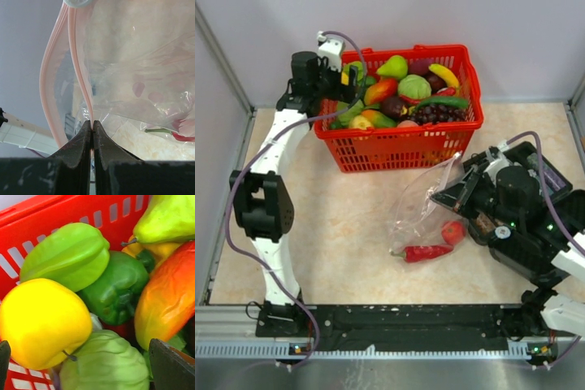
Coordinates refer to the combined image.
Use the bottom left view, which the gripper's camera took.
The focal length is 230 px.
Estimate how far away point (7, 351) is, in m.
0.138
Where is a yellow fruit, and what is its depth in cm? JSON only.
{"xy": [43, 323], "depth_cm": 17.4}
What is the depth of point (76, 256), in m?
0.193
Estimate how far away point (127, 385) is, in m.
0.186
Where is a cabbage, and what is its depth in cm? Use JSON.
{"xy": [104, 384], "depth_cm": 18.5}
